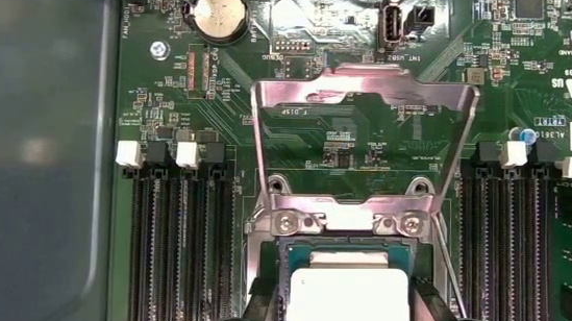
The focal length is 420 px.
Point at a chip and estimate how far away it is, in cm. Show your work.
Location: (528, 2)
Edges: (515, 4), (543, 4)
Size in pixels = 543 - 515 = 28 px
Physical size ≈ 1.1 cm
Depth = focal length · physical size / size in pixels = 420 · 1.1 / 28 = 16.5 cm
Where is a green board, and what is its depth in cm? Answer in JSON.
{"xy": [505, 23], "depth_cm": 16.5}
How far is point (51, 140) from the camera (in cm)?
12.5
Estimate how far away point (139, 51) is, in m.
0.161
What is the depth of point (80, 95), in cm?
14.0
